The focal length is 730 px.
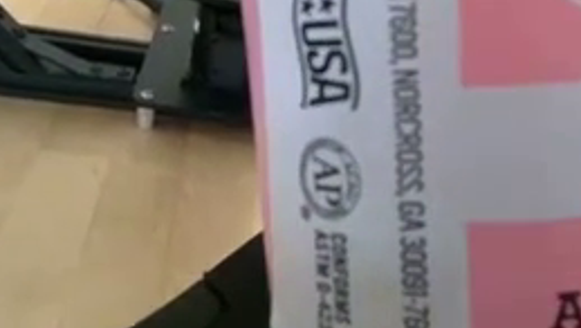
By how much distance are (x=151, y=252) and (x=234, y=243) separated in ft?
0.16

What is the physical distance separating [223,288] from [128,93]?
490 mm

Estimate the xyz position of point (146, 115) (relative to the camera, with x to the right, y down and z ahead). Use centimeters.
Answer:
(-10.0, -3.6, 53.9)

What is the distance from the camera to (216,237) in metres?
0.46

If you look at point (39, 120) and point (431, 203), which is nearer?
point (431, 203)

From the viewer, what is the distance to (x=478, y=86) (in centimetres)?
5.2

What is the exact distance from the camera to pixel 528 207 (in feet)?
0.17

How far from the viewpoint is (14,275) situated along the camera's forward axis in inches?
16.54

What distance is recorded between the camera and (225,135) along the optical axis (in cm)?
55.0

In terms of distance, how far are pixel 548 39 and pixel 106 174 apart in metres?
0.47

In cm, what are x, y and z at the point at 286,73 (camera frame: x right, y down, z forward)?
(0.0, -0.7, 5.9)

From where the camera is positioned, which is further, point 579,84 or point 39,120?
point 39,120

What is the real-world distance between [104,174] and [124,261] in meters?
0.08

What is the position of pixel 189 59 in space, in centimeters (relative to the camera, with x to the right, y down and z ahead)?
(-7.6, -8.2, 57.5)

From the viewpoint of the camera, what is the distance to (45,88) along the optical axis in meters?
0.55

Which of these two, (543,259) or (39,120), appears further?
(39,120)

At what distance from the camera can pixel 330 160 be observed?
5.7 cm

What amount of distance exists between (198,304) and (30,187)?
1.416ft

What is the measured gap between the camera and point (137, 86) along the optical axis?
21.34 inches

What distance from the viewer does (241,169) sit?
52.0 centimetres
